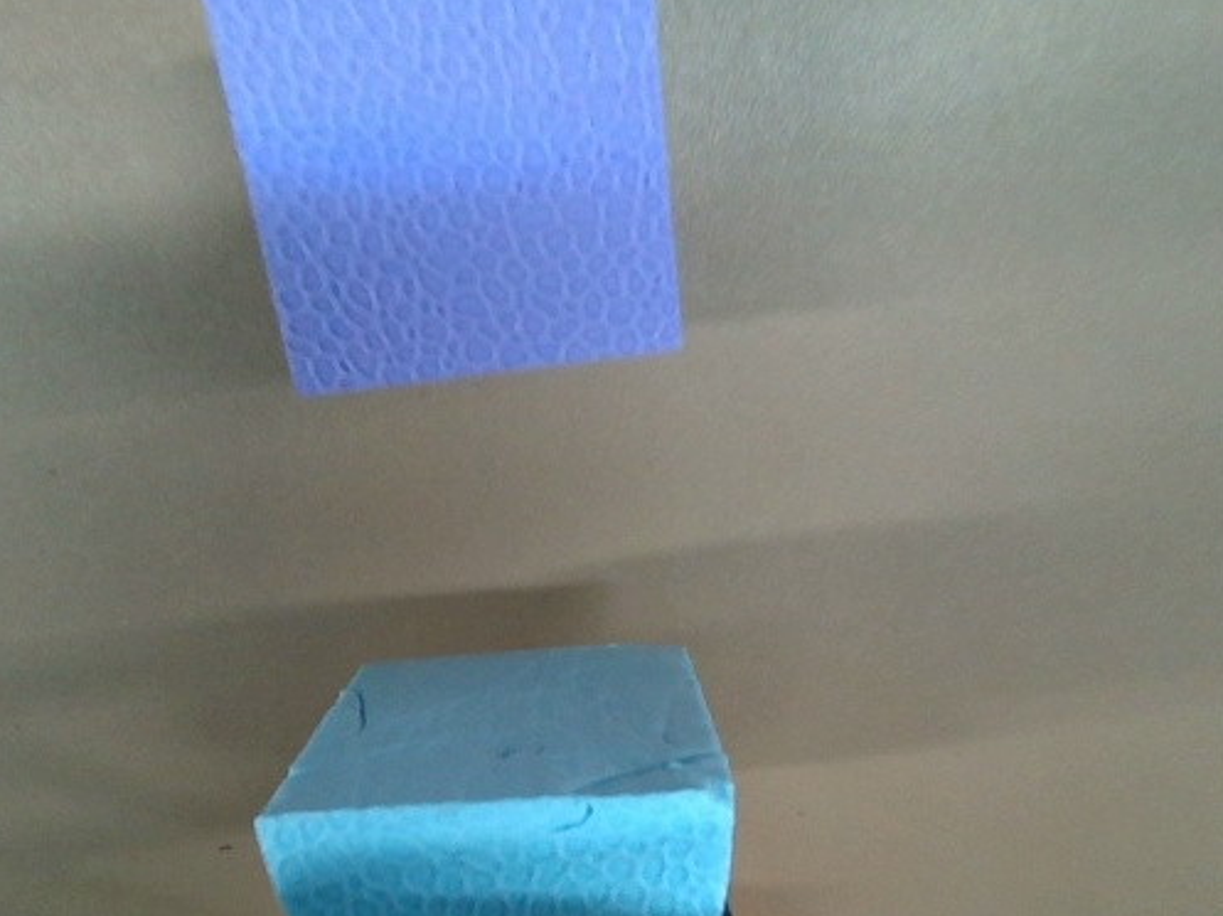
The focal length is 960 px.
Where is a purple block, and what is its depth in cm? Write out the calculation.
Pixel: (449, 171)
Edge pixels: (246, 186), (668, 152)
Span in the image = √((668 − 246)² + (186 − 152)²) = 423 px
True span ≈ 5.8 cm
Distance = focal length × true span / span in the image = 960 × 5.8 / 423 = 13.2 cm
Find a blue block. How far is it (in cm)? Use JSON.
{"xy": [503, 907], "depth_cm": 13.2}
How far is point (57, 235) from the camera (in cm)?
19.1
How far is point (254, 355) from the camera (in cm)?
20.2
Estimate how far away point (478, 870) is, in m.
0.13
